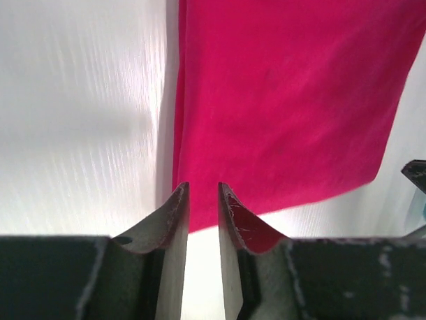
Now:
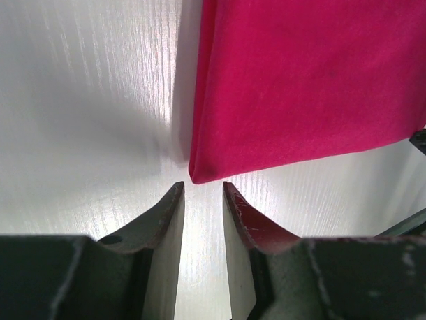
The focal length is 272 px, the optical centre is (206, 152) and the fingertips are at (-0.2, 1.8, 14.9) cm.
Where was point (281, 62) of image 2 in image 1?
[235, 149]
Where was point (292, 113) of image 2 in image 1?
[247, 184]
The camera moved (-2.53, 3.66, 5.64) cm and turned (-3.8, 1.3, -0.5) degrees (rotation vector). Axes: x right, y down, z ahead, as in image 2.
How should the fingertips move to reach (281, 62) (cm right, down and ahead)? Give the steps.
Match in image 1: (235, 149)
Lens distortion: small
Corrected for the turn = (235, 149) rotated by (3.8, -1.3, 0.5) degrees = (229, 131)
Shift in y = 131 - 62 = 69 px
Pixels from centre = 131 - 152 = -21 px
Depth = (focal length * move down - pixels from centre * move ahead) / shift = (272 * 3.66 - (-21) * 5.64) / 69 = (995.52 - (-118.44)) / 69 = 1113.96 / 69 = 16.1 cm
Right of the camera = (x - centre x) * depth / focal length = (281 - 206) * 16.1 / 272 = 4.4 cm
Down from the camera = (y - centre y) * depth / focal length = (62 - 152) * 16.1 / 272 = -5.3 cm
From the fingertips = (right, down, depth) - fingertips = (4.4, -5.3, 16.1) - (-0.2, 1.8, 14.9) = (4.6, -7.1, 1.2) cm
Would the fingertips close on that exact spot? no
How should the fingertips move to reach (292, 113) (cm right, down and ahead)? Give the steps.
Match in image 1: (247, 184)
Lens distortion: small
Corrected for the turn = (247, 184) rotated by (3.8, -1.3, 0.5) degrees = (240, 166)
Shift in y = 166 - 113 = 53 px
Pixels from centre = 166 - 152 = 14 px
Depth = (focal length * move down - pixels from centre * move ahead) / shift = (272 * 3.66 - 14 * 5.64) / 53 = (995.52 - 78.96) / 53 = 916.56 / 53 = 17.3 cm
Right of the camera = (x - centre x) * depth / focal length = (292 - 206) * 17.3 / 272 = 5.5 cm
Down from the camera = (y - centre y) * depth / focal length = (113 - 152) * 17.3 / 272 = -2.5 cm
From the fingertips = (right, down, depth) - fingertips = (5.5, -2.5, 17.3) - (-0.2, 1.8, 14.9) = (5.7, -4.3, 2.4) cm
Would the fingertips close on that exact spot? no
